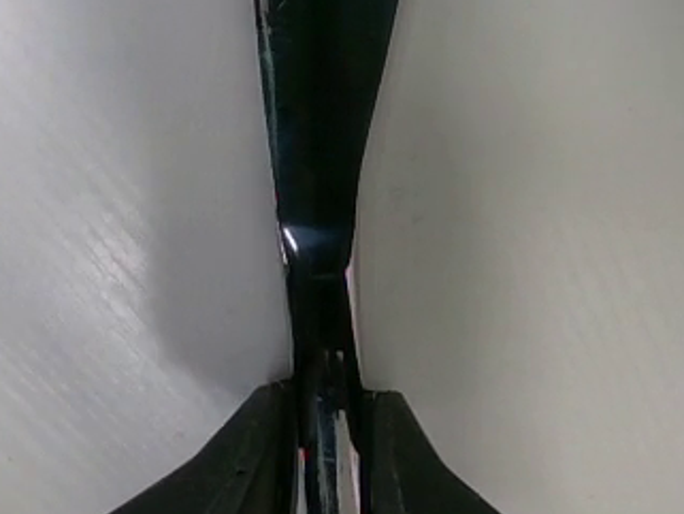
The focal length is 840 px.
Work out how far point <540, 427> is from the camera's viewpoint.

Looking through the camera, point <540, 427> is about 15.6 cm away.

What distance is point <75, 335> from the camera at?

From the look of it, point <75, 335> is 13.9 cm from the camera.

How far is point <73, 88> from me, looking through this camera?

The camera is separated from point <73, 88> by 12.0 cm.

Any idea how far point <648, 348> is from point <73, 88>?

In the real scene, point <648, 348> and point <73, 88> are separated by 10.6 cm, point to point.

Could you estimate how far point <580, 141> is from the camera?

The picture puts point <580, 141> at a depth of 13.0 cm.

